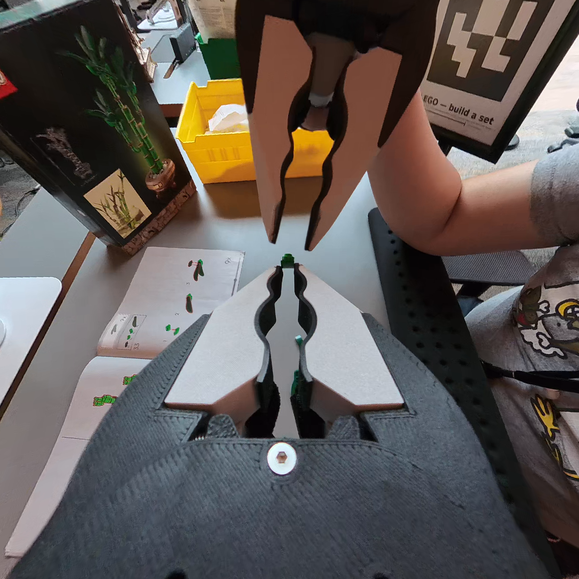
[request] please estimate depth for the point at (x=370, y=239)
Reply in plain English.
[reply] The point at (x=370, y=239) sits 425 mm from the camera.
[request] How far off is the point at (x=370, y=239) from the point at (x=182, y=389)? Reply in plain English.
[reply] distance from the point at (x=182, y=389) to the point at (x=370, y=239) is roughly 413 mm
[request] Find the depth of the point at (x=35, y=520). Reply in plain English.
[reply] Measured from the camera, the point at (x=35, y=520) is 252 mm away.
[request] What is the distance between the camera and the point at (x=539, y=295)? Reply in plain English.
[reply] From the viewpoint of this photo, the point at (x=539, y=295) is 286 mm away.
